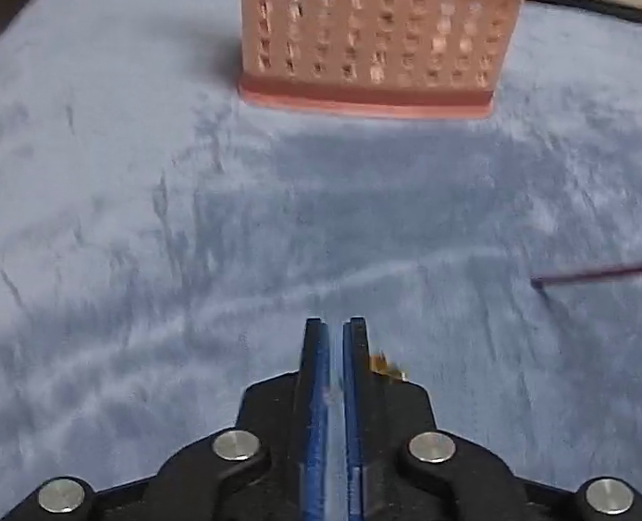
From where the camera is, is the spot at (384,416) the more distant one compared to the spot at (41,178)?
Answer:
no
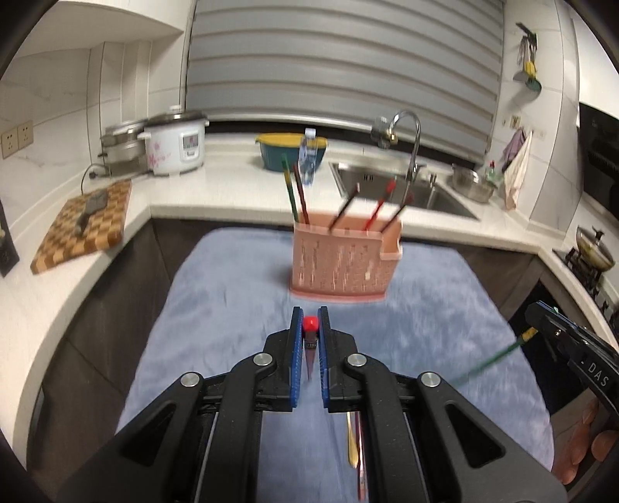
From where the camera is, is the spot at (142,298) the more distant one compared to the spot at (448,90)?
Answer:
no
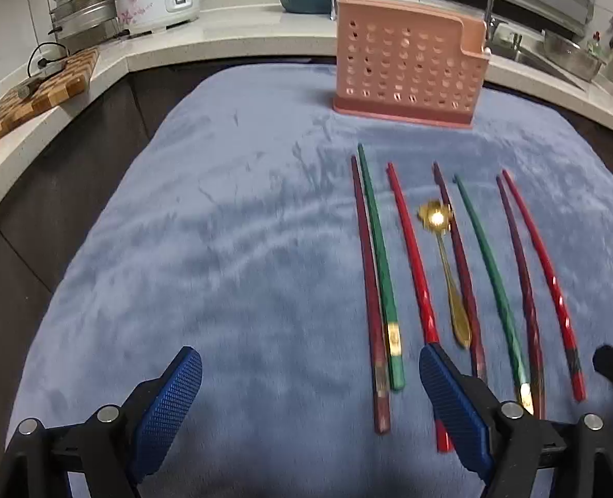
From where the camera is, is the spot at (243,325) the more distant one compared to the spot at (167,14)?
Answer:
no
